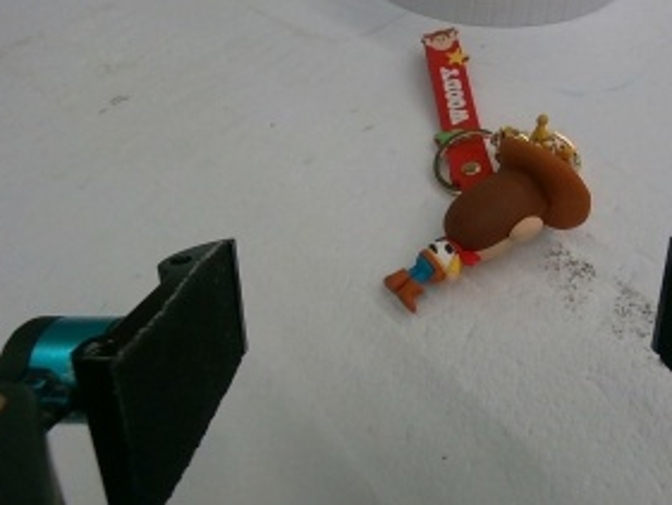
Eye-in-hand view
Depth reading at the keychain seen at (491, 207)? -> I'd say 16.3 cm.
What's the 3D distance the keychain seen at (491, 207) to the spot at (579, 415)? -> I get 6.8 cm.
At what distance from the camera does the spot at (381, 345) appear? -> 16.5 cm from the camera.
Could you estimate how far the spot at (579, 415) is from the camera? -> It's 14.2 cm away.
Determine whether the spot at (257, 276) is located at a distance greater than 10 cm from the camera. -> yes
Is the spot at (156, 111) less than 45 cm away from where the picture was taken? -> yes
Distance, the spot at (577, 166) to the spot at (204, 295)? -> Estimated: 16.8 cm.
